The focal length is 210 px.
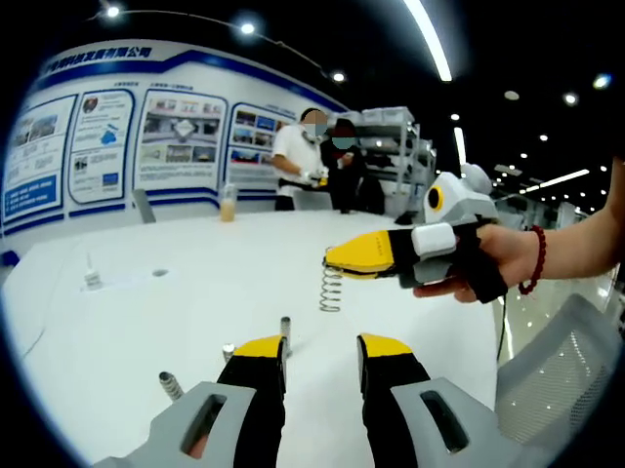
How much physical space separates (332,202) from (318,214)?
42.4 cm

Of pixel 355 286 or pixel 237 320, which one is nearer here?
pixel 237 320

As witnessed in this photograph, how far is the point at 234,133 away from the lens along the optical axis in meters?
1.977

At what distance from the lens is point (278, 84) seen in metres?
2.137

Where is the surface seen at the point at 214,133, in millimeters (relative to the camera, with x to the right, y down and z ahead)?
(-1099, -1127, 1797)

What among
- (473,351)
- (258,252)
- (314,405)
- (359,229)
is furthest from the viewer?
(359,229)

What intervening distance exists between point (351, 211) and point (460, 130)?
3976mm

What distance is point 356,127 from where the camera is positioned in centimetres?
232.9

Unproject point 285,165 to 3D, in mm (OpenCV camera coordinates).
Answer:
(-232, -534, 1423)

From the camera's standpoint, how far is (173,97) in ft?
4.235

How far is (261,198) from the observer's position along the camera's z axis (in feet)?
8.324

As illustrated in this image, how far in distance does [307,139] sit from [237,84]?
1.290 meters

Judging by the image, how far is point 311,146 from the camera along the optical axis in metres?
1.587

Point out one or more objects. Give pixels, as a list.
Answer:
- spring (331,289)

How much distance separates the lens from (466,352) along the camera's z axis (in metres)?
0.219

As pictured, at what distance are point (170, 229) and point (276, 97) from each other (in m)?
2.359

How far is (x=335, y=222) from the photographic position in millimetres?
1154

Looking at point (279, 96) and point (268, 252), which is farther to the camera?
point (279, 96)
